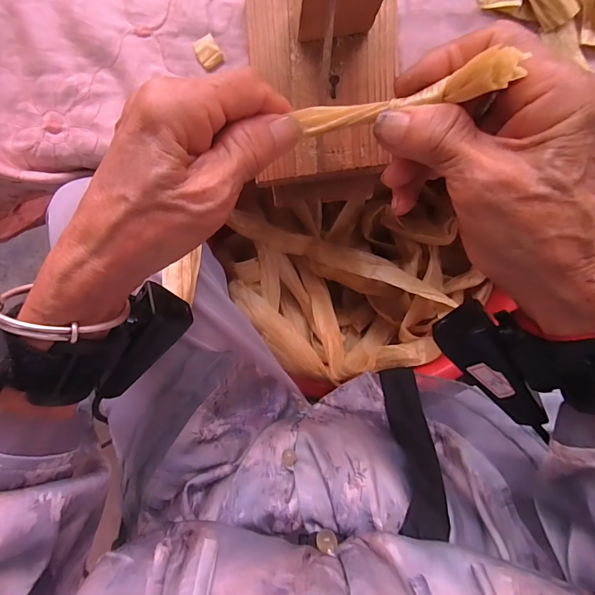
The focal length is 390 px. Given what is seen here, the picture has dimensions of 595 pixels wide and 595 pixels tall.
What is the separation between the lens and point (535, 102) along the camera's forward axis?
0.510 feet

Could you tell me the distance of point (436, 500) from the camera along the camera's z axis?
0.270 metres

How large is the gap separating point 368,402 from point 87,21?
0.373 metres

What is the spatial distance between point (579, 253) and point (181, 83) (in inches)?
6.44

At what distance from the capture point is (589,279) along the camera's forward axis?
0.168 m

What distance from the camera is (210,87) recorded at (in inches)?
5.43

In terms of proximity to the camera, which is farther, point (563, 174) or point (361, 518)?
point (361, 518)

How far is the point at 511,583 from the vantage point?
18.8 centimetres

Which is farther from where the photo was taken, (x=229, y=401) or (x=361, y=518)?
(x=229, y=401)

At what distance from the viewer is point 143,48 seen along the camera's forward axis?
24.6 cm

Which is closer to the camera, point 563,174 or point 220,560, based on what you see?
point 563,174

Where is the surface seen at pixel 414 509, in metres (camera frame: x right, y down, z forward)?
(0.063, 0.121, 0.247)

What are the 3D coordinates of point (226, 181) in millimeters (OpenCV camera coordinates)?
(-29, -46, 146)

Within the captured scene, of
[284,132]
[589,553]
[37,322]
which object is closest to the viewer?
[37,322]

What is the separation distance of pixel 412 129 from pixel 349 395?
0.246 metres

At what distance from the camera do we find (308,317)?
0.399 metres

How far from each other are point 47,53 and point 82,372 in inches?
9.23

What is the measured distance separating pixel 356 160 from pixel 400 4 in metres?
0.116

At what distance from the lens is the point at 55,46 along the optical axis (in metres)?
0.243

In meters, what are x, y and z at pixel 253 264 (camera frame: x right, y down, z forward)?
(-0.047, -0.034, 0.372)

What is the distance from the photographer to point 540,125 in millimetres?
156

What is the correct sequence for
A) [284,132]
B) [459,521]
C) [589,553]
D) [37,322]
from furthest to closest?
[459,521]
[589,553]
[284,132]
[37,322]

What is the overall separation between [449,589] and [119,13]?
0.378 m
